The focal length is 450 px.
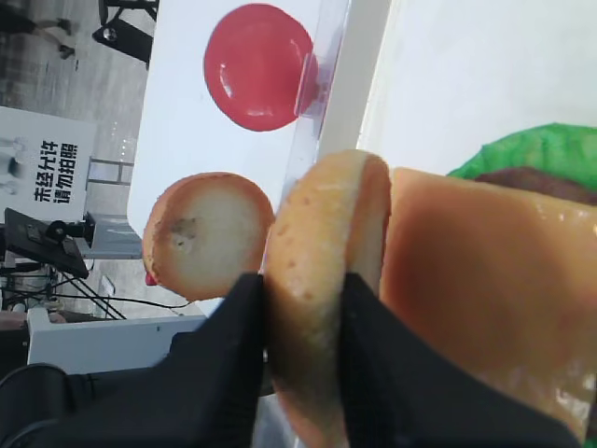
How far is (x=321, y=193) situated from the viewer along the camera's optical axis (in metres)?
0.12

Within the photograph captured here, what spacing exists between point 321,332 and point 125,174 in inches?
126.66

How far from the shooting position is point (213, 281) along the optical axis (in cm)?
32.2

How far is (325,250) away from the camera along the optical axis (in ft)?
0.36

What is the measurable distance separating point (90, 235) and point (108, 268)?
3139 mm

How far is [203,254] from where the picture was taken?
31.4cm

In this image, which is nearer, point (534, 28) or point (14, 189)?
point (534, 28)

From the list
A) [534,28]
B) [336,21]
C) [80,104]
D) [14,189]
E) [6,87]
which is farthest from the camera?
[6,87]

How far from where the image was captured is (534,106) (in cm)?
20.0

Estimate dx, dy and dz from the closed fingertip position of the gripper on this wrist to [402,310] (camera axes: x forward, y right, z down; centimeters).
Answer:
(6.1, 4.1, 1.5)

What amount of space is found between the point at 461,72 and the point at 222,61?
14.0cm

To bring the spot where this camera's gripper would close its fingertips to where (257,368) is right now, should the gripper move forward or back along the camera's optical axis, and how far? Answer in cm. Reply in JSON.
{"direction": "back", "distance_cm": 1.8}

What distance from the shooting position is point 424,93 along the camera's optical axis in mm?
248

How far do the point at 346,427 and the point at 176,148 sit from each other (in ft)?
1.60

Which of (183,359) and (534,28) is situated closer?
(183,359)

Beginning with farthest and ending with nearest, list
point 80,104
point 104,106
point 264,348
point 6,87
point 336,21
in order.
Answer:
point 6,87
point 80,104
point 104,106
point 336,21
point 264,348

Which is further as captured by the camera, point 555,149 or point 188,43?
point 188,43

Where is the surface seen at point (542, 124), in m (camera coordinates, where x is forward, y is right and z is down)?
(0.197, 0.104, -0.036)

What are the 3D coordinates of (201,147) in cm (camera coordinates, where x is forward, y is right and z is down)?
(49.4, -10.8, -6.7)

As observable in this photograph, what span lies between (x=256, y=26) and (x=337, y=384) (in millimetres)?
235

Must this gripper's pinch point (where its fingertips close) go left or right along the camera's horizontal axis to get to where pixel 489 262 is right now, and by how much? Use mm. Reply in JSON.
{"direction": "right", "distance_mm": 63}

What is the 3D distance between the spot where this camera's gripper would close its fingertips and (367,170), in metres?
0.04

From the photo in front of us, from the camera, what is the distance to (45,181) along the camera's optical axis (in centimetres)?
266.0

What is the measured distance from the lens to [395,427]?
0.06 m

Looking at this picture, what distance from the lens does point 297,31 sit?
0.30 metres

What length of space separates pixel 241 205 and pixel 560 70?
0.682 feet

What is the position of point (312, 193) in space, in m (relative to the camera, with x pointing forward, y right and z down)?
(0.121, 0.003, -0.004)
